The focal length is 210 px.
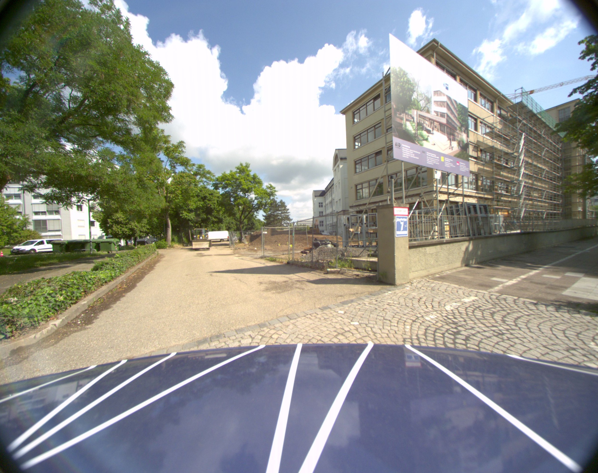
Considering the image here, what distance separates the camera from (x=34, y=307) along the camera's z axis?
3.27 meters

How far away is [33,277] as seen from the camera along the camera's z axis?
786 cm

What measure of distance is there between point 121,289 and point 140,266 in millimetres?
5175

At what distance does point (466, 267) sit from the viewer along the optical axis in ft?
22.9

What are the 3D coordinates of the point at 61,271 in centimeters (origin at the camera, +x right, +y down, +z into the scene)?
(-1028, 141, 903)

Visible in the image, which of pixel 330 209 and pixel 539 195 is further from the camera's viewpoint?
pixel 330 209

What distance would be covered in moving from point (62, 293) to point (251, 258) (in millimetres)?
10486

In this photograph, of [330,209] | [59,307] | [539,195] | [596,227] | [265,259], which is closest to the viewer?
[59,307]

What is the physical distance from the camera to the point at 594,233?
21.9m

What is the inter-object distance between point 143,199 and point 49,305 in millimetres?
10977

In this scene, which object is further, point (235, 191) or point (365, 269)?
point (235, 191)

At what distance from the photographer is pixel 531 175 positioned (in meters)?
35.7

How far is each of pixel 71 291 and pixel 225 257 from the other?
11411 mm

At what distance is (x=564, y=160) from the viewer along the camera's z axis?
47.3 metres

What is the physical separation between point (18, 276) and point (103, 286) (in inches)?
251

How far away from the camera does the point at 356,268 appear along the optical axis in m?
7.49

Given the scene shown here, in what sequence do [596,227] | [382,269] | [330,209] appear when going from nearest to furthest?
1. [382,269]
2. [596,227]
3. [330,209]

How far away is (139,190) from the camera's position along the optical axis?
12.5 metres

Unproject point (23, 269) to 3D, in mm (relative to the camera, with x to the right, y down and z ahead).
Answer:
(-12596, 1396, 9546)

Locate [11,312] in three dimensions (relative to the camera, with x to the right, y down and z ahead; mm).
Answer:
(-4271, 1085, 3106)

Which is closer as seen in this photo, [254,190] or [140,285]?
[140,285]

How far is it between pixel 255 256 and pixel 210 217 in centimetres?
2587

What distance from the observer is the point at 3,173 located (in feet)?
18.3
